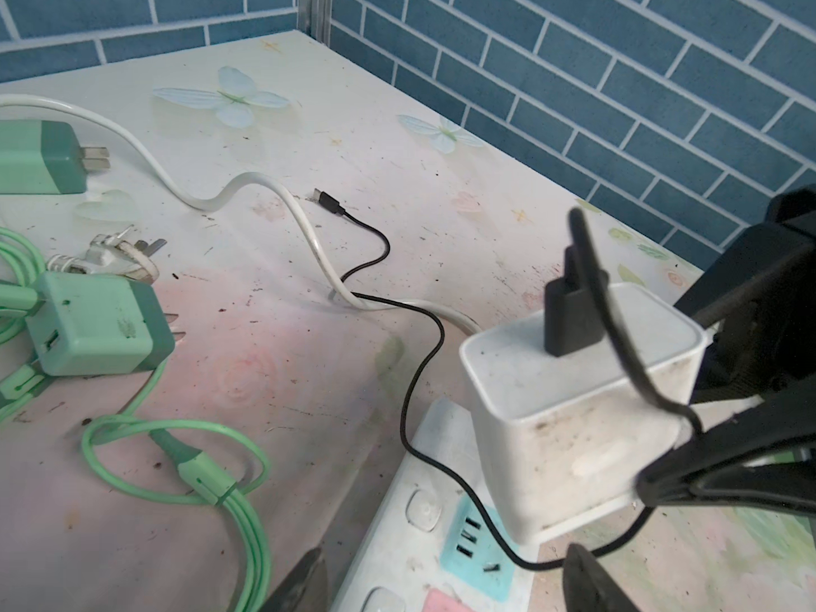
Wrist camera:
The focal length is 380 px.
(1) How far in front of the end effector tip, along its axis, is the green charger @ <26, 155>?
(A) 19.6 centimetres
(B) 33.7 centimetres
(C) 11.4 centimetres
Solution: (A)
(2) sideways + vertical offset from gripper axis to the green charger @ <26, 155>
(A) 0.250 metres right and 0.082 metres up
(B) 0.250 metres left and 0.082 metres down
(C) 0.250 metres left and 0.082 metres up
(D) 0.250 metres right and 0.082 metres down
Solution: (C)
